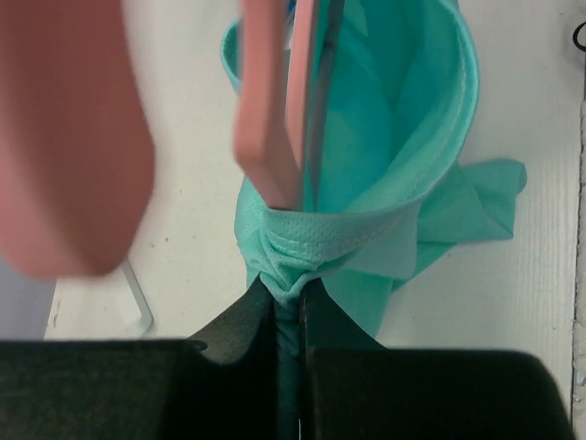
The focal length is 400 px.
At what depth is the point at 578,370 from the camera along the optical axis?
342 millimetres

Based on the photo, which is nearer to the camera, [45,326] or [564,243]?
[564,243]

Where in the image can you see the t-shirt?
(405, 149)

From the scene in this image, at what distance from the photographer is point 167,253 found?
56.4 centimetres

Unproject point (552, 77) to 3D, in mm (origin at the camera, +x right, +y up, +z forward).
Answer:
(271, 148, 399)

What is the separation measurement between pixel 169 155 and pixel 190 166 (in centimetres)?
4.7

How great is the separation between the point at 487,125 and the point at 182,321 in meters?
0.443

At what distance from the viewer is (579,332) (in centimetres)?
34.7

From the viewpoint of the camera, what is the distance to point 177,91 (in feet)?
2.019

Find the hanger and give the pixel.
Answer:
[276,98]

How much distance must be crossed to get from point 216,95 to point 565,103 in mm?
439

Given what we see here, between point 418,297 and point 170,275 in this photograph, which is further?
point 170,275

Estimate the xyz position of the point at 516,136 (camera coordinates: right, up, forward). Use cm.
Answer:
(23.4, 8.7, 40.4)

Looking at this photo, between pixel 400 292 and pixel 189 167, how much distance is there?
0.342m

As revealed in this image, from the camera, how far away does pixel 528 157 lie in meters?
0.396

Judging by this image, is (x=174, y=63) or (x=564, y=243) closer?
(x=564, y=243)

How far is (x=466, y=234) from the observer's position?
402mm

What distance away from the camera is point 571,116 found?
0.386 metres

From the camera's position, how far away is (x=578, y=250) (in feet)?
1.181
